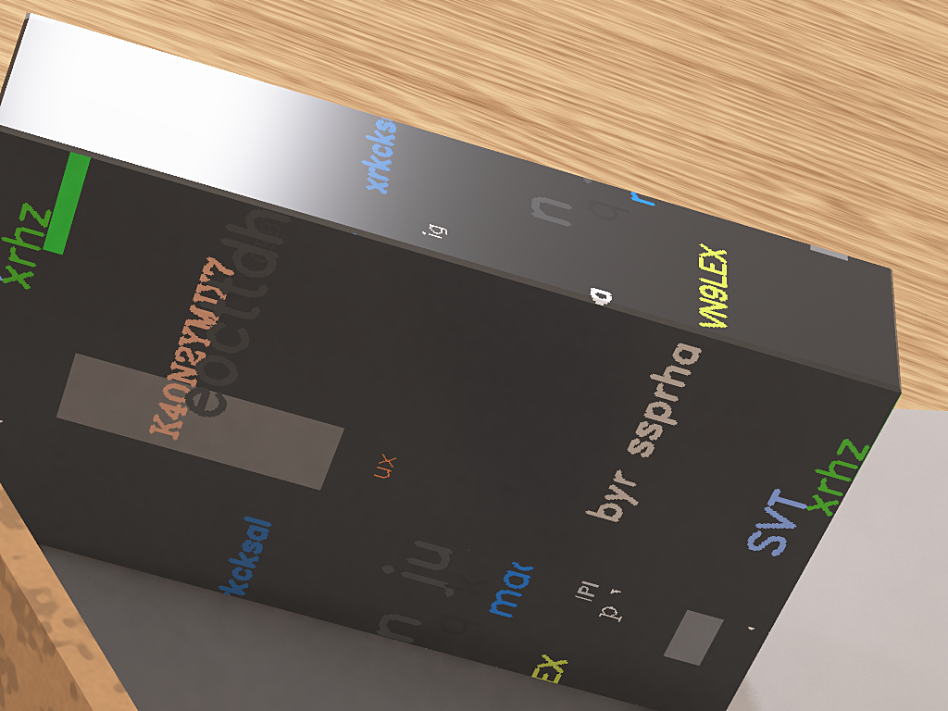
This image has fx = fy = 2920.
The surface at (505, 272) sits 53.6 centimetres from the camera.
From the surface at (502, 388) to the surface at (19, 45) it is 11.0 centimetres.
Measured point to point, the surface at (93, 193) and the surface at (505, 272) are 7.6 centimetres apart.
The distance between the lens and the surface at (93, 193) is 52.9 centimetres.
The surface at (502, 388) lies at roughly 55.3 centimetres from the camera.
The surface at (190, 256) lies at roughly 53.7 centimetres from the camera.
